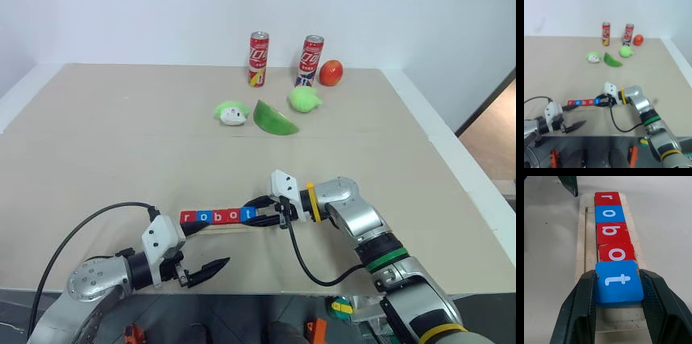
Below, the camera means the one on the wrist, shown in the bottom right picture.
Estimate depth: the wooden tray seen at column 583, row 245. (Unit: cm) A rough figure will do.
~13 centimeters

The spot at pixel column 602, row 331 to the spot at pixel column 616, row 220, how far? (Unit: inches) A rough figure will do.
~4 inches

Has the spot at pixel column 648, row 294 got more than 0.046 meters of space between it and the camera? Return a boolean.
true

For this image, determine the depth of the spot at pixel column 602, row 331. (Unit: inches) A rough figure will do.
~3 inches

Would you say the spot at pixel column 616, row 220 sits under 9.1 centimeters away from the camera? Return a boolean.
false

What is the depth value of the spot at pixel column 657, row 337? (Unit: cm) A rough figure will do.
~7 centimeters

